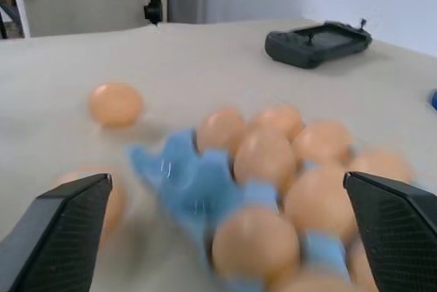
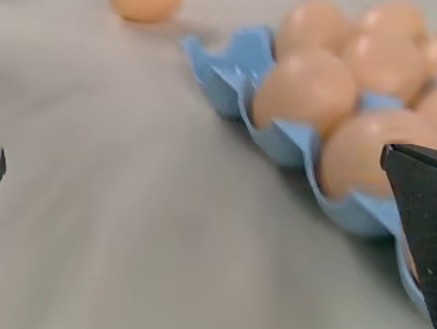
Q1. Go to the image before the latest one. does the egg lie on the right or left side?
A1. left

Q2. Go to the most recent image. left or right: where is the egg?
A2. right

